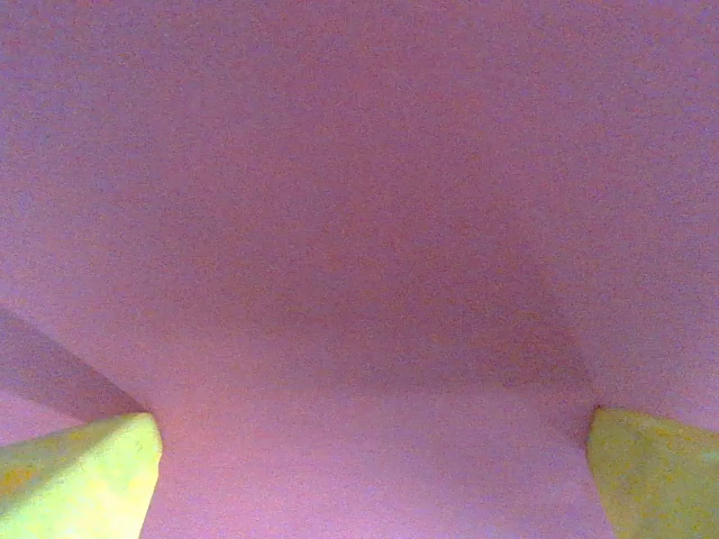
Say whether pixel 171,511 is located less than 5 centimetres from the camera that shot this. no
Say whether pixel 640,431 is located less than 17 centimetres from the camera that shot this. yes
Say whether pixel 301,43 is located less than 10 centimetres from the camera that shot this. yes
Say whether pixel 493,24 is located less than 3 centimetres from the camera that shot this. no
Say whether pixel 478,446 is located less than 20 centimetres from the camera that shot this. yes
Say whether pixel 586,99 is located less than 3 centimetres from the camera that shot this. no
